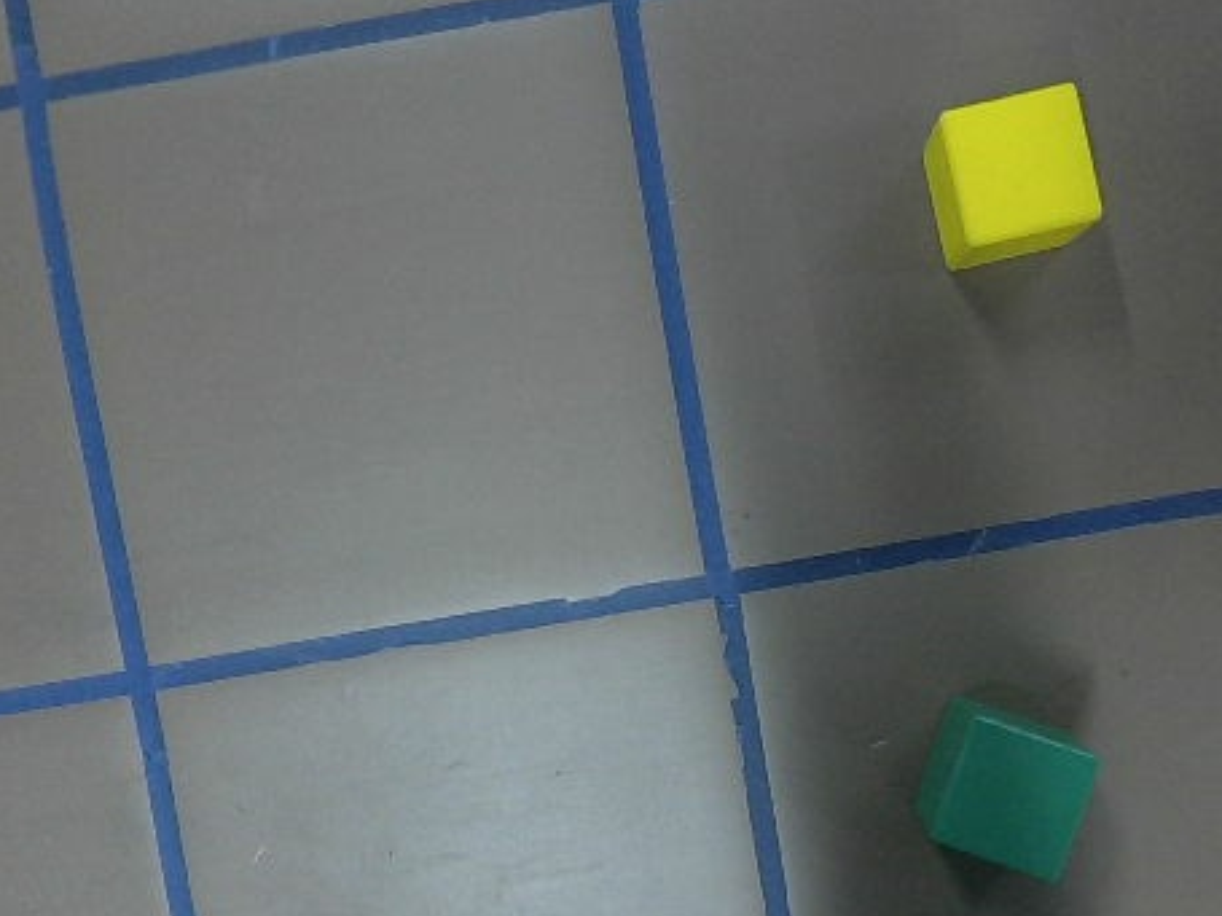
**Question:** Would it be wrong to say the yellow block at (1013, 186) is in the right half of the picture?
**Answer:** No.

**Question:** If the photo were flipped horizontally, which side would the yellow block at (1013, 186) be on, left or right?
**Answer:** Left.

